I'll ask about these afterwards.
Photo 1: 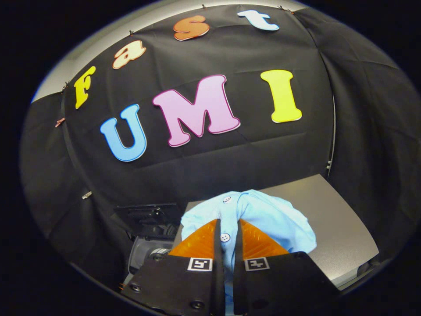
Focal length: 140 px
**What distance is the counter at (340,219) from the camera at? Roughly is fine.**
0.18 m from the camera.

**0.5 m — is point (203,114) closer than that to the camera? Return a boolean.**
false

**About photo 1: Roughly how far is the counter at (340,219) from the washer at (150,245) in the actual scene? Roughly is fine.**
Best guess: 0.76 m.

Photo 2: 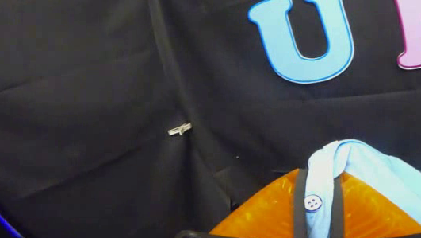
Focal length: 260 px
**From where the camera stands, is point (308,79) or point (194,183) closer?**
That would be point (308,79).

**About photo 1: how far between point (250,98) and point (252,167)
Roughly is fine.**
It comes to 0.39 m.

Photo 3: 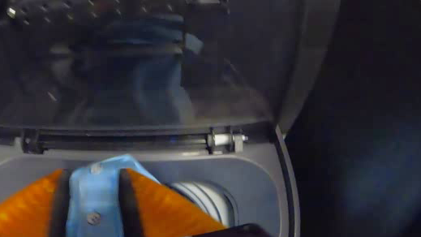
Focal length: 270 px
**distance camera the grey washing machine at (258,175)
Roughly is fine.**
I'd say 0.28 m.

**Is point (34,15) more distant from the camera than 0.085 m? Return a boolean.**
true

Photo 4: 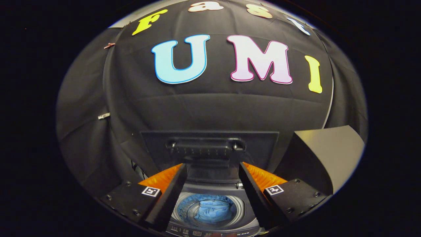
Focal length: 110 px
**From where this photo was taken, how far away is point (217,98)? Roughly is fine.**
Looks like 0.53 m.

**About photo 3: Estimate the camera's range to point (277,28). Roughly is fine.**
Maybe 0.22 m.

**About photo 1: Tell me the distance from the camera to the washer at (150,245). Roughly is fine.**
It's about 0.53 m away.

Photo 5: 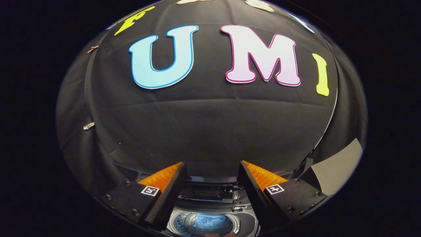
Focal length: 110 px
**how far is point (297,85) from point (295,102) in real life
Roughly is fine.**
That's roughly 0.09 m.

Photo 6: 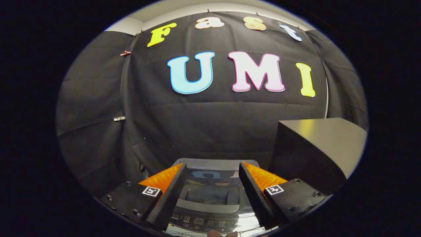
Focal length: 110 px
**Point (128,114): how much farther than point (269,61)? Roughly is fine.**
I'd say 0.15 m.

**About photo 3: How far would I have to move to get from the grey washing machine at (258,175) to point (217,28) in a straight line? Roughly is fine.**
It comes to 0.17 m.

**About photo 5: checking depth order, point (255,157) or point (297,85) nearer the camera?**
I'd say point (297,85).

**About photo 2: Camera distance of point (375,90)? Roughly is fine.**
Looks like 0.63 m.

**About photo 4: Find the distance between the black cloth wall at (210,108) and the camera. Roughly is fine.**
Roughly 0.55 m from the viewpoint.

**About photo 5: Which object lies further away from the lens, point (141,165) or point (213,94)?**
That's point (141,165).

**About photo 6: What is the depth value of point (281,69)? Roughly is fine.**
0.55 m from the camera.

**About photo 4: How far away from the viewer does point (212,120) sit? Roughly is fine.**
It's about 0.57 m away.

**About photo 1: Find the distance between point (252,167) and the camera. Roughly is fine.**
Depth: 0.72 m.

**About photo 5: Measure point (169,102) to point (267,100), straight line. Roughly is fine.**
0.40 m or so.

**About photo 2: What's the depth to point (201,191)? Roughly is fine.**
Somewhere near 1.24 m.

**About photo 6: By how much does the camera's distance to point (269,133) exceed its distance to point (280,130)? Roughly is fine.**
Roughly 0.36 m farther from the camera.

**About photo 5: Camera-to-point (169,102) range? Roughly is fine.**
The depth is 0.40 m.

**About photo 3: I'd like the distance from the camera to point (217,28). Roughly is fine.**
I'd say 0.21 m.

